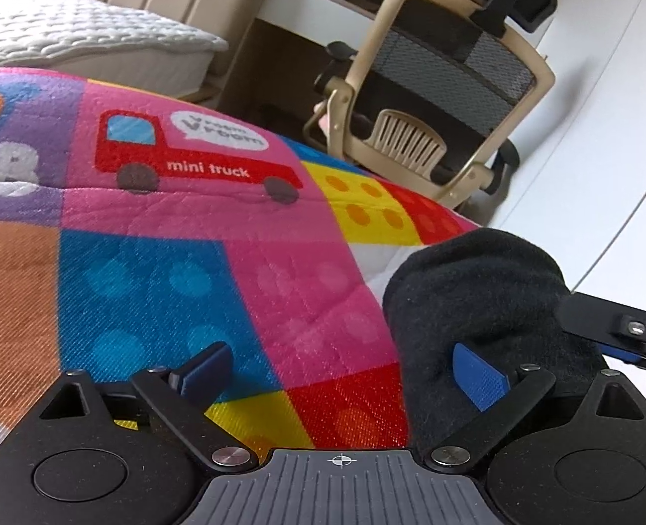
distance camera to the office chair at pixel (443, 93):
33.1 inches
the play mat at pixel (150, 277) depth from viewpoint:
6.4 inches
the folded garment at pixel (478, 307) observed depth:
5.4 inches
